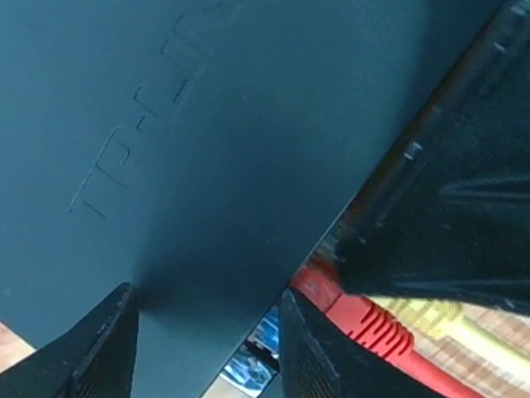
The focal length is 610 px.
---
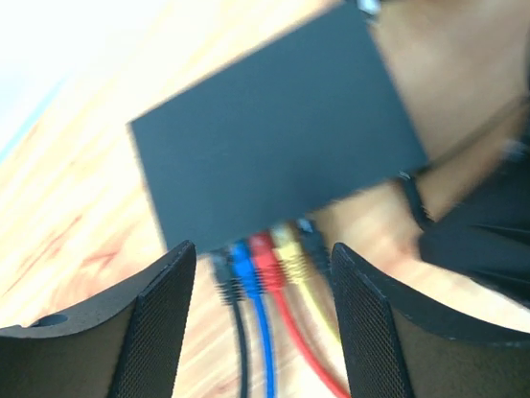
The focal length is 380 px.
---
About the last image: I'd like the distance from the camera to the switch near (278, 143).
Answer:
8.2 in.
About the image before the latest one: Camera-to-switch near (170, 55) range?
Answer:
5.3 in.
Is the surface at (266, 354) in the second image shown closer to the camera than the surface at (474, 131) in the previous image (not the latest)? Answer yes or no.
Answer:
No.
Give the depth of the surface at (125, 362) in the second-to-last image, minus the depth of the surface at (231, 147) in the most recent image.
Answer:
-3.9 in.
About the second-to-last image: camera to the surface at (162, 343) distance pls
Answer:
5.9 in.
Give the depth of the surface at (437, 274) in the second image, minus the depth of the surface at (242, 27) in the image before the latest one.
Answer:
2.7 in.
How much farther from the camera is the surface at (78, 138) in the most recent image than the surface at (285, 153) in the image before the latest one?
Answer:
6.3 in.
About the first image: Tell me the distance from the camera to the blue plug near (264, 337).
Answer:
6.1 in.
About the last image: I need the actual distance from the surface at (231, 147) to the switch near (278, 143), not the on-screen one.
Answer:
1.1 in.
